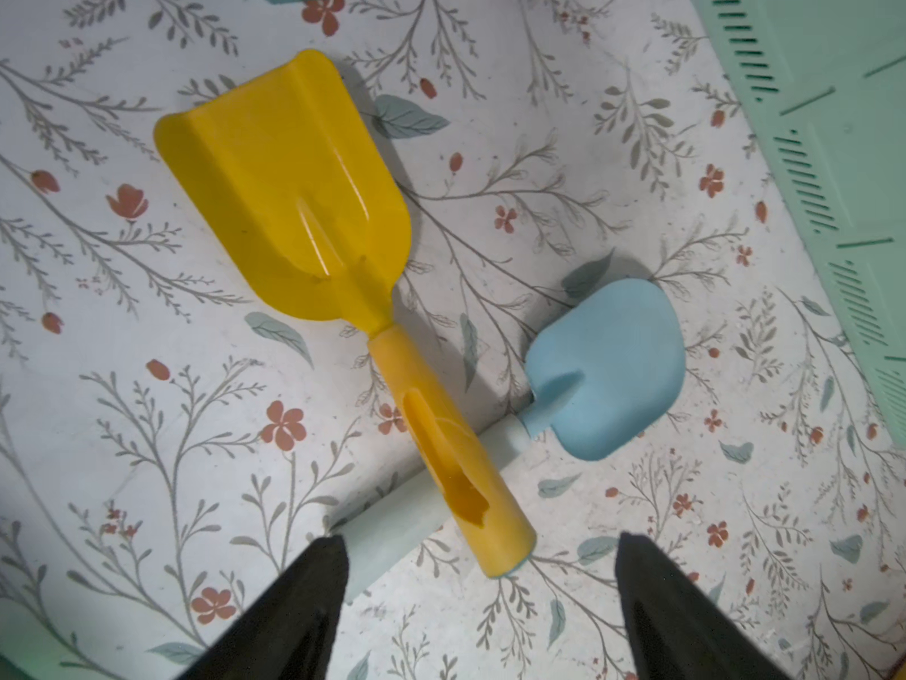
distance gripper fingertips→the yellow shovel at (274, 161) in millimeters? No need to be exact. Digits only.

148

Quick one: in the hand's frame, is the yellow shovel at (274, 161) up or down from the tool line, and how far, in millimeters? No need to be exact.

up 79

